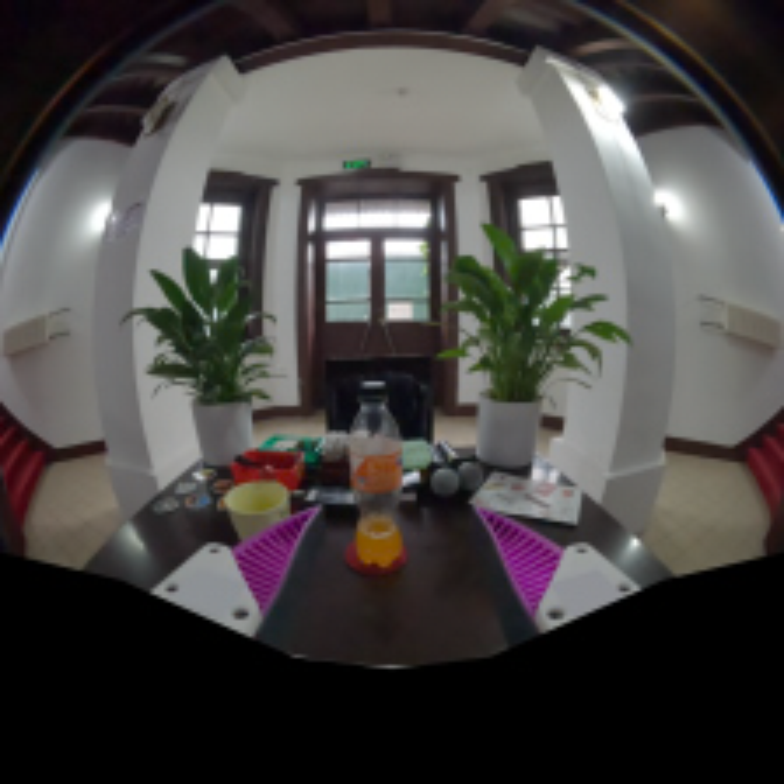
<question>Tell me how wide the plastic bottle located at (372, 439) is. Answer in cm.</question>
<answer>5.5 centimetres</answer>
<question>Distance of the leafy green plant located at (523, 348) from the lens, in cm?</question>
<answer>65.2 centimetres</answer>
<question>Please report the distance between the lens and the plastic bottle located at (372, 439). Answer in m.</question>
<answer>0.326 metres</answer>
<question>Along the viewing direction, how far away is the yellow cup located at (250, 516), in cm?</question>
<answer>32.8 centimetres</answer>
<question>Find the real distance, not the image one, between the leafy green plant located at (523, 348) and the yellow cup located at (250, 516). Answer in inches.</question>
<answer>24.7 inches</answer>
